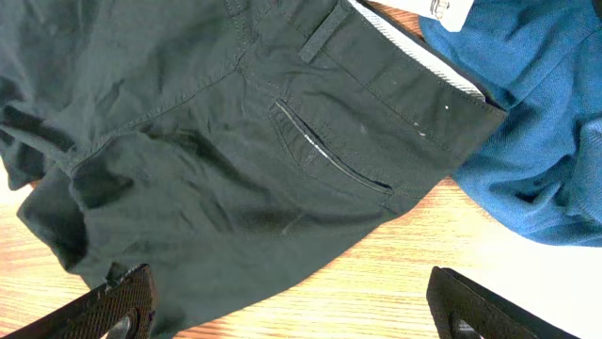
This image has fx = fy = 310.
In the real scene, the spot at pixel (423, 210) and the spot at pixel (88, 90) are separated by 360 mm, point to point.
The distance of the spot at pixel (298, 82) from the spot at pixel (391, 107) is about 79 mm.
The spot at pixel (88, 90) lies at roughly 329 mm from the camera.
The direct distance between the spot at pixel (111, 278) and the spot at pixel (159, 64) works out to 279 mm.
